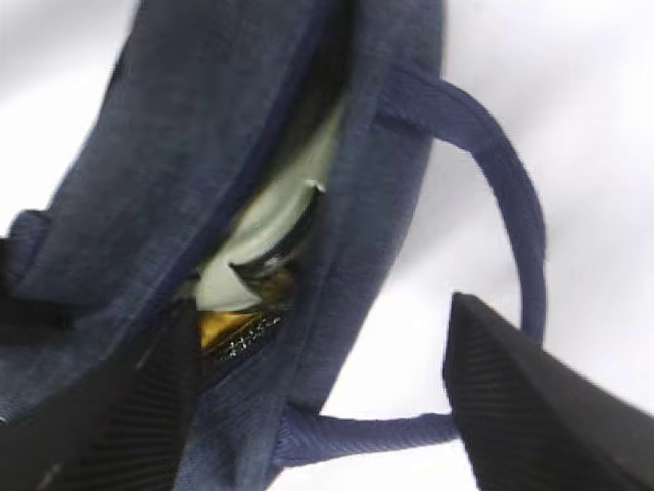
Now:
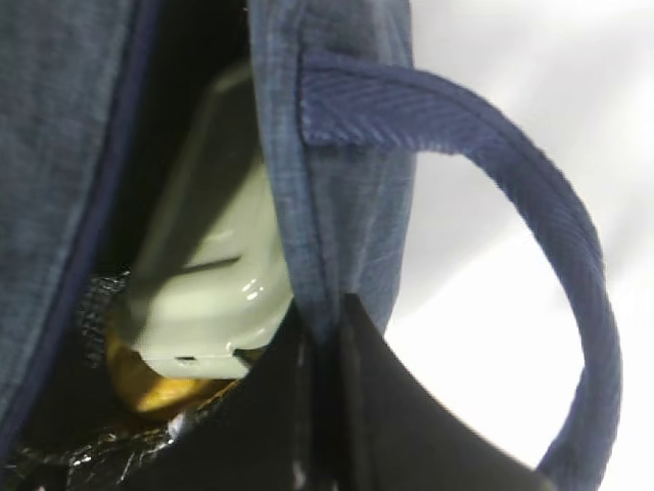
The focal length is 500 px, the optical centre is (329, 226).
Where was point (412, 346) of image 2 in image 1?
[381, 343]
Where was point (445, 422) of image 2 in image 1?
on the gripper
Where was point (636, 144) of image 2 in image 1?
[566, 200]
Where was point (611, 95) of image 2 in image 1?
[551, 160]
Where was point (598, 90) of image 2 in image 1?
[542, 155]
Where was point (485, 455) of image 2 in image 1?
on the gripper
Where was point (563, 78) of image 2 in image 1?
[518, 142]
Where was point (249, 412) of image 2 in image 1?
on the gripper
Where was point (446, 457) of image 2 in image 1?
on the gripper
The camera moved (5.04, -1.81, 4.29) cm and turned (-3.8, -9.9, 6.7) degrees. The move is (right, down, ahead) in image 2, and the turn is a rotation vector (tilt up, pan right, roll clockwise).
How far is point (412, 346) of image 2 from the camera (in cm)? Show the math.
Match in image 1: (381, 343)
Lens distortion: small
Corrected for the turn = (381, 343) rotated by (3.8, 9.9, -6.7) degrees = (481, 300)
Shift in x = 481 - 412 = 69 px
Pixels from centre = 481 - 329 = 152 px
Depth = (focal length * move right - pixels from centre * move ahead) / shift = (500 * 5.04 - 152 * 4.29) / 69 = (2520 - 652.08) / 69 = 1867.92 / 69 = 27.1 cm
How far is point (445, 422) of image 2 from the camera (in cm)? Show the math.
Match in image 1: it moves with the camera, so can't triangulate
Depth: about 7.0 cm
